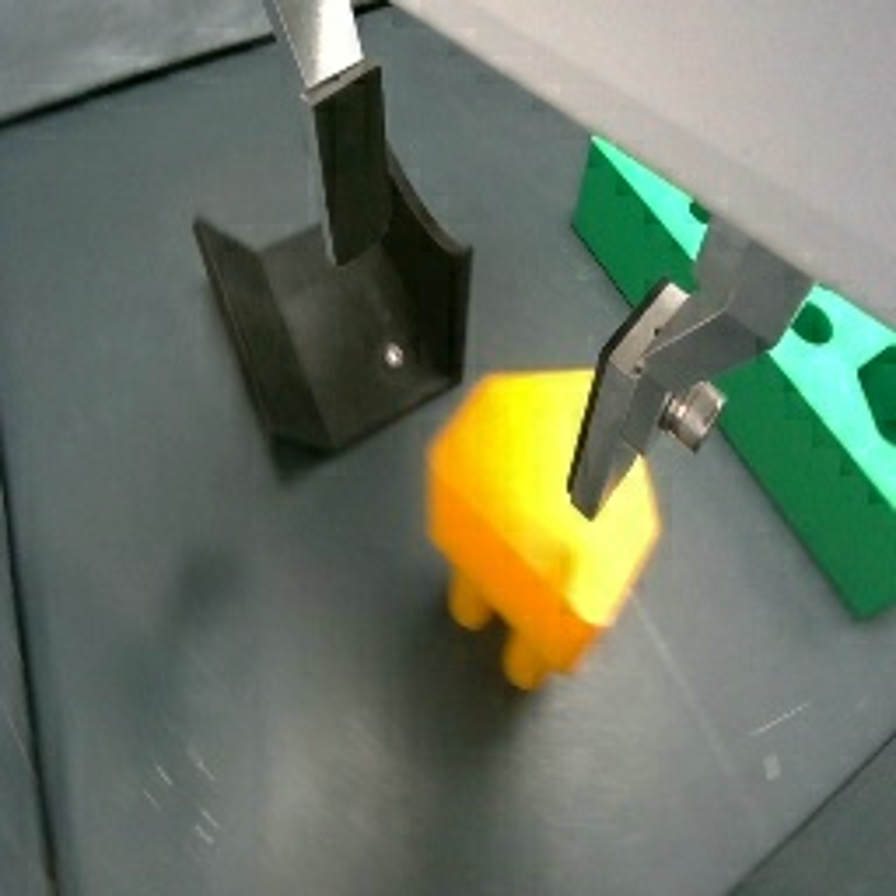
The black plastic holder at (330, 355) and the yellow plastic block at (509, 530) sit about 172 mm from each other.
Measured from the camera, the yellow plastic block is 158 mm away.
